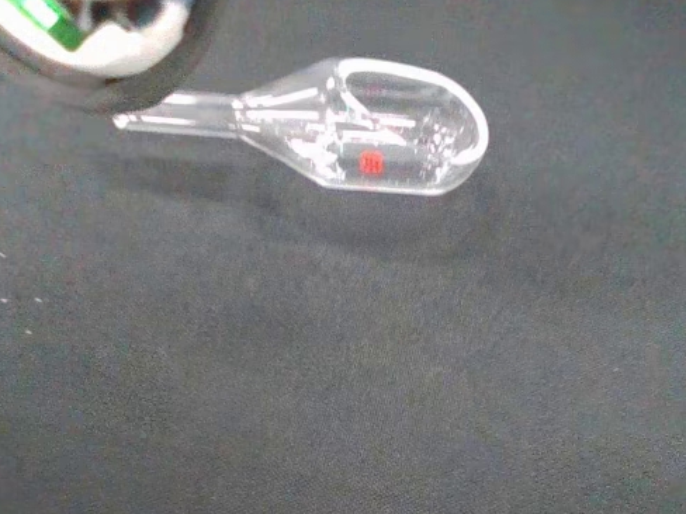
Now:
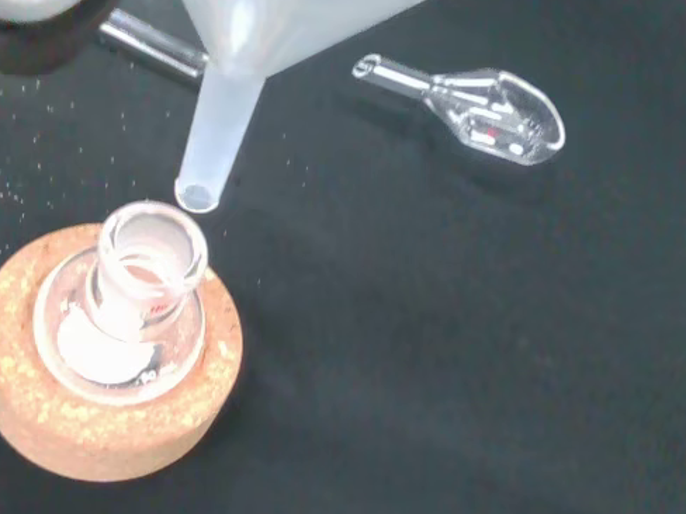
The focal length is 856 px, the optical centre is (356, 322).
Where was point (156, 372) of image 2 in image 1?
out of view
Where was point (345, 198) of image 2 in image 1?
[103, 334]
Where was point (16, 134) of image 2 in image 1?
out of view
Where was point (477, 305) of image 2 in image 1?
[347, 471]
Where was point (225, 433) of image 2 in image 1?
out of view
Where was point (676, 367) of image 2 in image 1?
out of view
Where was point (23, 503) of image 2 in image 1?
out of view
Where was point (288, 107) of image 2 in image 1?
[14, 202]
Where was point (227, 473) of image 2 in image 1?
out of view
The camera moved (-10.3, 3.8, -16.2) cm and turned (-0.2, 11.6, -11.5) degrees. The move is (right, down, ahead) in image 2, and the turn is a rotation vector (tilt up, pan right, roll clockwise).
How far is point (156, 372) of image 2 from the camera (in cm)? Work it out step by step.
Same point in image 1: out of view, so can't triangulate
Depth by eye ≈ 26.4 cm
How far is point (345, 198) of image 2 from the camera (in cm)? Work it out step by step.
Same point in image 1: (103, 334)
Lens distortion: small
With the camera's turn undone = (103, 334) rotated by (0.2, -11.6, 11.5) degrees = (-96, 258)
Parallax in x = -96 - 345 = -441 px
Pixels from centre = -96 - 356 = -452 px
Depth = (focal length × move right - pixels from centre × move ahead) / parallax = (856 × (-10.3) - (-452) × (-16.2)) / (-441) = (-8816.8 - 7322.4) / (-441) = -16139.2 / (-441) = 36.6 cm
